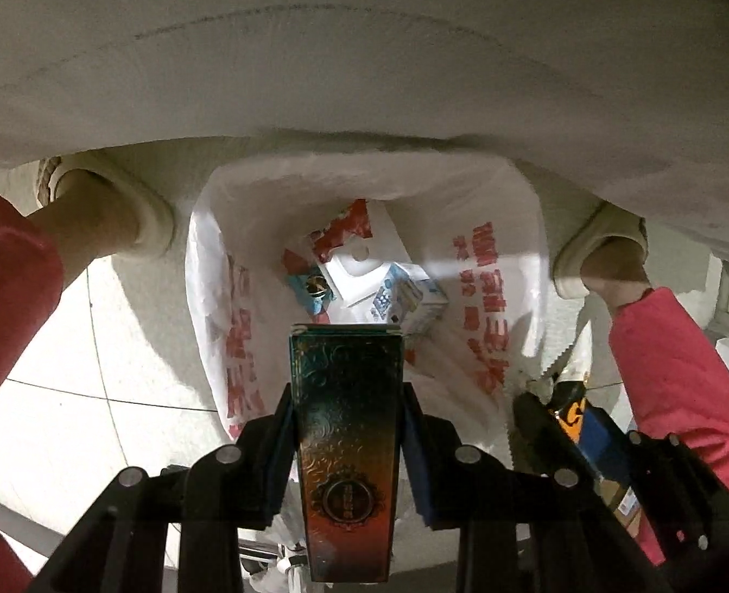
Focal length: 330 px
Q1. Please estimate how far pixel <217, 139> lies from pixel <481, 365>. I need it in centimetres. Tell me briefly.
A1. As the crow flies, pixel <217, 139> to pixel <481, 365> is 36.8 cm.

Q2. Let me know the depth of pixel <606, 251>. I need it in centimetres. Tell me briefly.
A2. The z-distance from the camera to pixel <606, 251> is 41.1 cm.

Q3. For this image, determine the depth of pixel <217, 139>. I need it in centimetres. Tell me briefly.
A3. Looking through the camera, pixel <217, 139> is about 32.8 cm away.

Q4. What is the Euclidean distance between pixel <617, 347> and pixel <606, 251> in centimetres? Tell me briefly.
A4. As the crow flies, pixel <617, 347> to pixel <606, 251> is 17.0 cm.

